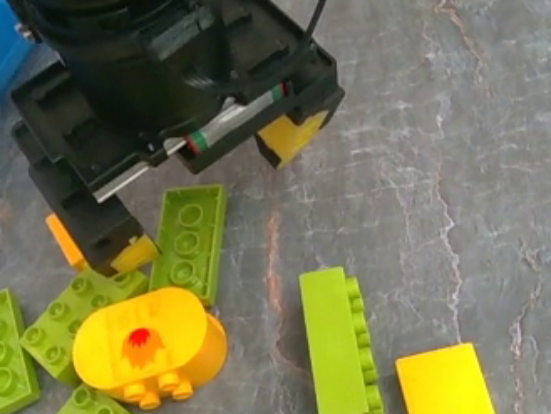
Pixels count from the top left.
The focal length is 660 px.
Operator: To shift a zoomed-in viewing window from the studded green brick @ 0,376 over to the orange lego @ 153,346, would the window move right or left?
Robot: Right.
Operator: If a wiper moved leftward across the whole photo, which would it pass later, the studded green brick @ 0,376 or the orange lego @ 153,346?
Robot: The studded green brick.
